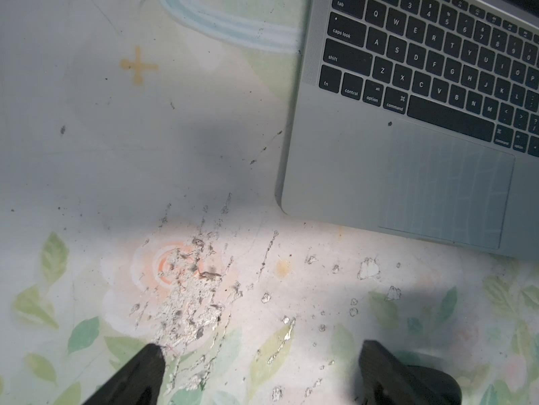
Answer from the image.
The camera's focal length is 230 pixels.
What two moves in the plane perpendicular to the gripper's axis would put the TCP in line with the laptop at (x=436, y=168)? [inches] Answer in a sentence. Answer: Move the gripper 6.0 in to the right and 1.3 in up.
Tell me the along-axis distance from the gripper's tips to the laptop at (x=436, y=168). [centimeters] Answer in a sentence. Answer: The forward distance from the fingertips along the gripper's axis to the laptop at (x=436, y=168) is 13.3 cm.
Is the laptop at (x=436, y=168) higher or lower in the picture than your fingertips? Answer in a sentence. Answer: The laptop at (x=436, y=168) is higher in the picture.
